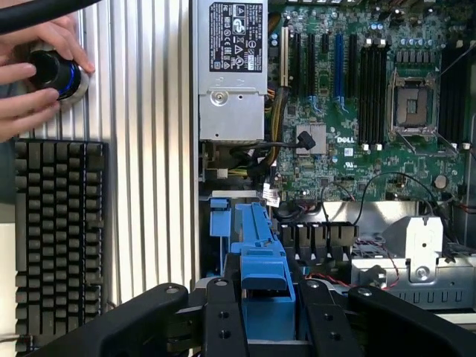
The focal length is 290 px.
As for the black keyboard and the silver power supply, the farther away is the black keyboard.
